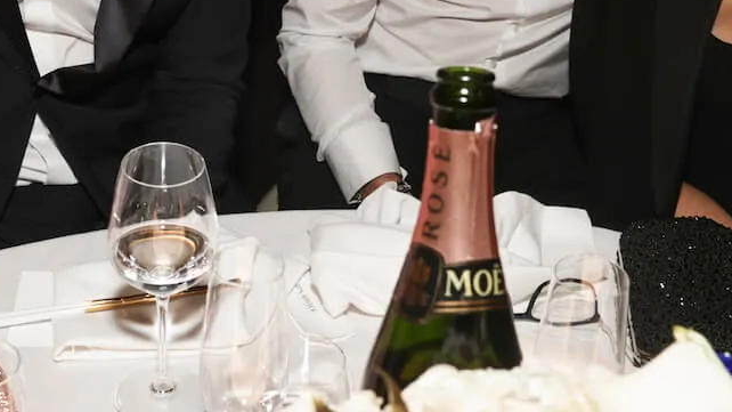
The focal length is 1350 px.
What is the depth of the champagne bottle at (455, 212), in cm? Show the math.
Opposite edges: (468, 65), (385, 398)
Actual span ≈ 27.9 cm
Span in the image = √((468 - 385)² + (398 - 65)²) = 343 px
Distance = focal length × actual span / span in the image = 1350 × 27.9 / 343 = 109.8 cm
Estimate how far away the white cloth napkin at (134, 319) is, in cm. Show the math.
Opposite edges: (10, 329), (288, 286)
Actual span ≈ 29.9 cm
Span in the image = √((288 - 10)² + (329 - 286)²) = 281 px
Distance = focal length × actual span / span in the image = 1350 × 29.9 / 281 = 143.6 cm
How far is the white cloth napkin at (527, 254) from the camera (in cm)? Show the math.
Opposite edges: (309, 255), (594, 245)
Actual span ≈ 31.8 cm
Span in the image = √((594 - 309)² + (255 - 245)²) = 285 px
Distance = focal length × actual span / span in the image = 1350 × 31.8 / 285 = 150.6 cm
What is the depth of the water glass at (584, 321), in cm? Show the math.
Opposite edges: (577, 253), (577, 367)
Actual span ≈ 10.8 cm
Span in the image = 367 - 253 = 114 px
Distance = focal length × actual span / span in the image = 1350 × 10.8 / 114 = 127.9 cm
